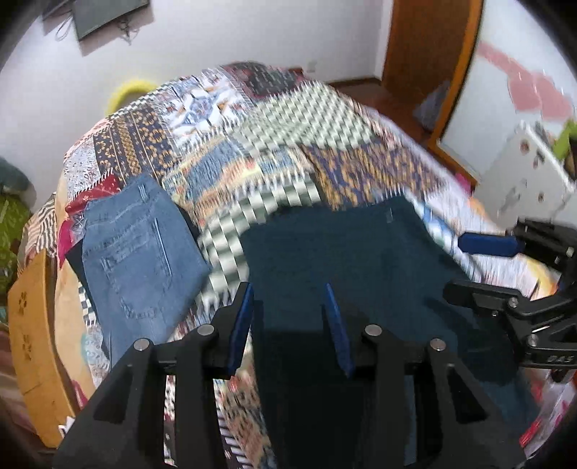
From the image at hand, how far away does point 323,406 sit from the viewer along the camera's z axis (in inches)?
4.17

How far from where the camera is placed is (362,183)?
31.9 cm

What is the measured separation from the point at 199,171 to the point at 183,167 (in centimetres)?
8.2

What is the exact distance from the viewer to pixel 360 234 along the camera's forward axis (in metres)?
0.191

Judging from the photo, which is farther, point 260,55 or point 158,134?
point 260,55

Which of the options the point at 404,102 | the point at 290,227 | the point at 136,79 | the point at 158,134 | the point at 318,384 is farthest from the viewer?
the point at 404,102

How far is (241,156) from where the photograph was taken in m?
0.288

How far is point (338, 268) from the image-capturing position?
0.172m

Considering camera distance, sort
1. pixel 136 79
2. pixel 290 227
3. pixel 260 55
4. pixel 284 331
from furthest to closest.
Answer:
1. pixel 260 55
2. pixel 136 79
3. pixel 290 227
4. pixel 284 331

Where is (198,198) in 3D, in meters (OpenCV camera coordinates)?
(-0.132, -0.050, 0.303)

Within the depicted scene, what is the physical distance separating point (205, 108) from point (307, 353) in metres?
0.507

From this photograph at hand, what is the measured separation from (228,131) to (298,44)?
1365 millimetres

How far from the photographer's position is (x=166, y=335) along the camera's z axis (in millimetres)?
202

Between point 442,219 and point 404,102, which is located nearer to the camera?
point 442,219

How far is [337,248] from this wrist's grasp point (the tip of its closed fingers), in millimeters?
70

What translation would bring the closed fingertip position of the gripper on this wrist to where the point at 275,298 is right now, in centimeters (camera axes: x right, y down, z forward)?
(-1.0, 1.3, 2.5)

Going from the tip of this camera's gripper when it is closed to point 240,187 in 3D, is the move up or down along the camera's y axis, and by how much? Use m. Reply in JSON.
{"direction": "up", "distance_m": 0.088}

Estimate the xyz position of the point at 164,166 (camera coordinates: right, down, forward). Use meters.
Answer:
(-0.263, -0.140, 0.402)

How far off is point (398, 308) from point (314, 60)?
1.822m

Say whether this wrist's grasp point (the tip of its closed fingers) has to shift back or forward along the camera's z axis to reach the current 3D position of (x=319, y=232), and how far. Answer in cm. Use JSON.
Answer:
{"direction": "forward", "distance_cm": 6.2}

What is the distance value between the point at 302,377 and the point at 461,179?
4.703ft

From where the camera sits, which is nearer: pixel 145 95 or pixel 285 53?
pixel 145 95

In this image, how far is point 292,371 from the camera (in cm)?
12.1

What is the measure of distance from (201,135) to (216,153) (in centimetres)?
13.2

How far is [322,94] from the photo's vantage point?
41.1 cm

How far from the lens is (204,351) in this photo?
6.3cm

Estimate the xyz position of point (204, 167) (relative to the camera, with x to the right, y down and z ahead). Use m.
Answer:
(-0.137, -0.106, 0.329)
